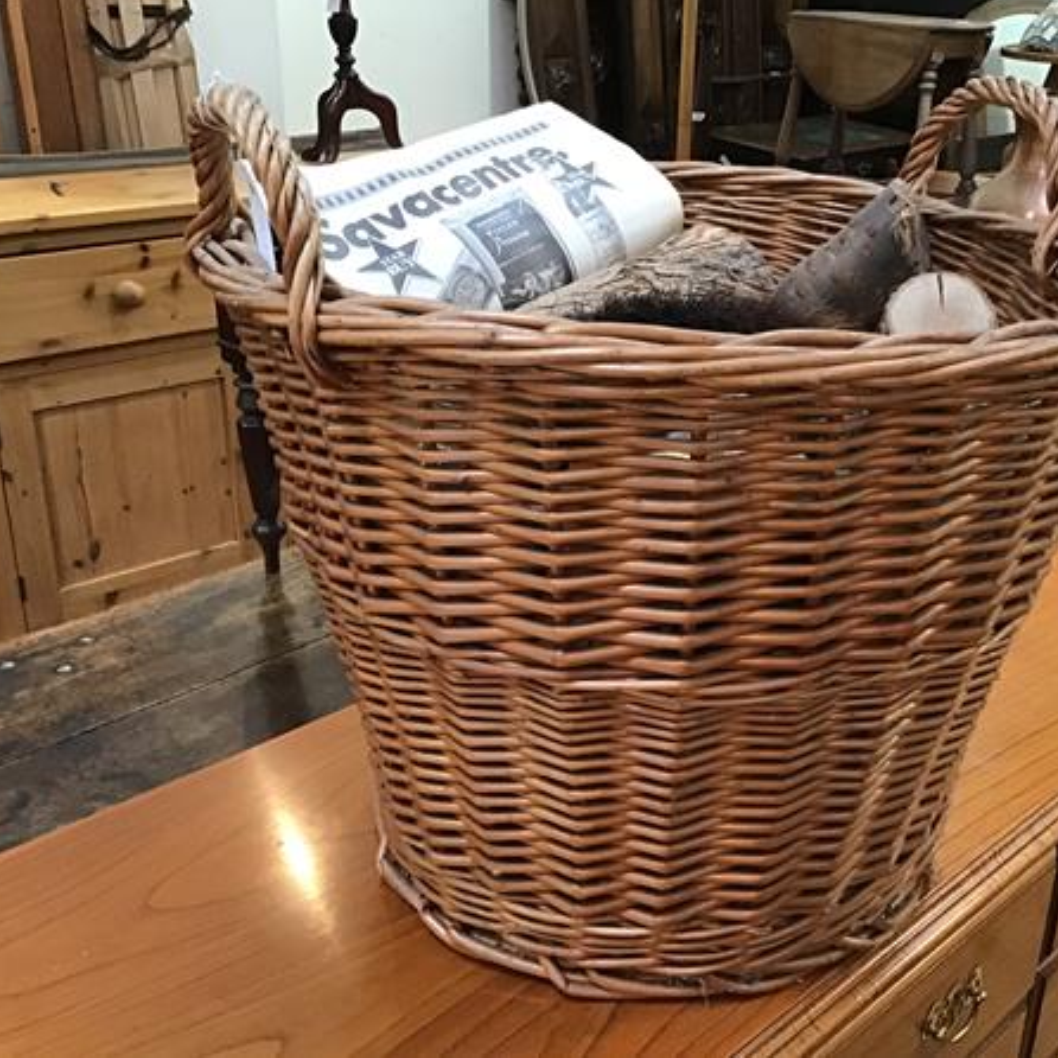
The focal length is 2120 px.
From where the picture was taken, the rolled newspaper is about 135.3 cm away.
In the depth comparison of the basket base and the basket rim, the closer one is the basket rim.
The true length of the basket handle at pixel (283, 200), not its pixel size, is 16.1 cm.
